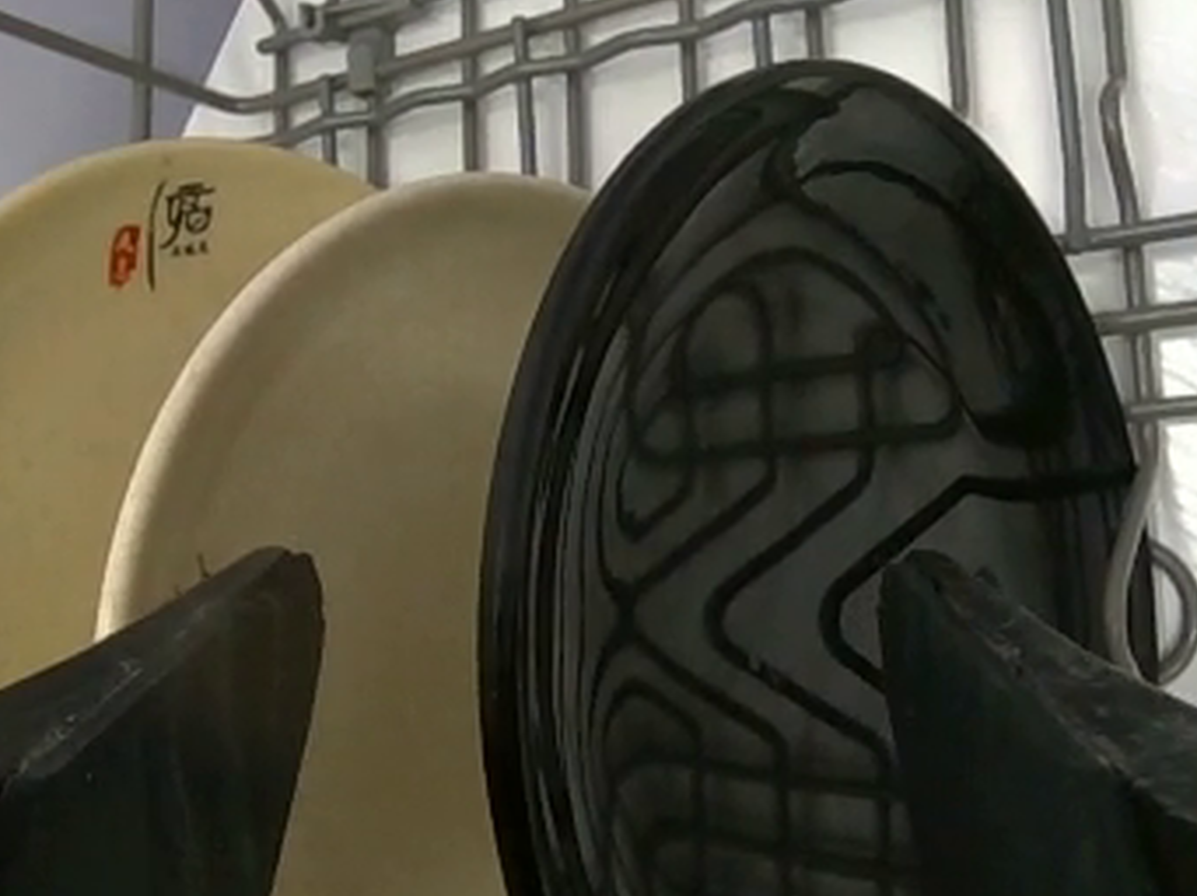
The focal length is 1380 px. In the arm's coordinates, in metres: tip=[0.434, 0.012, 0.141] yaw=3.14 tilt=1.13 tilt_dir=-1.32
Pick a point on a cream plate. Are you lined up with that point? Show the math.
Cream plate: pixel (8, 390)
Going straight down, the gripper lands at: (589, 578)
Gap right in the picture ~ -0.111 m
Gap up in the picture ~ 0.035 m
Picture right, in the arm's axes = (cos(yaw), sin(yaw)) = (cos(3.14), sin(3.14)) = (-1.000, 0.002)
Picture up, in the arm's axes = (-sin(yaw), cos(yaw)) = (-0.002, -1.000)
Move = gap right * picture right + gap up * picture up = -0.111 * (-1.000, 0.002) + 0.035 * (-0.002, -1.000) = (0.111, -0.035) m
New position = tip + move = (0.434, 0.012) + (0.111, -0.035) = (0.545, -0.023) m
Distance to move = sqrt(0.111**2 + (-0.035)**2) = 0.116 m
Lined up (within 0.02 m)? 0.116 >= 0.02, so no
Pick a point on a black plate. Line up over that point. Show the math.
Black plate: pixel (817, 358)
Going straight down, the gripper lands at: (589, 578)
Gap right in the picture ~ 0.018 m
Gap up in the picture ~ 0.027 m
Picture right, in the arm's axes = (cos(yaw), sin(yaw)) = (cos(3.14), sin(3.14)) = (-1.000, 0.002)
Picture up, in the arm's axes = (-sin(yaw), cos(yaw)) = (-0.002, -1.000)
Move = gap right * picture right + gap up * picture up = 0.018 * (-1.000, 0.002) + 0.027 * (-0.002, -1.000) = (-0.018, -0.027) m
New position = tip + move = (0.434, 0.012) + (-0.018, -0.027) = (0.416, -0.015) m
Distance to move = sqrt((-0.018)**2 + (-0.027)**2) = 0.032 m
Lined up already (within 0.02 m)? 0.032 >= 0.02, so no
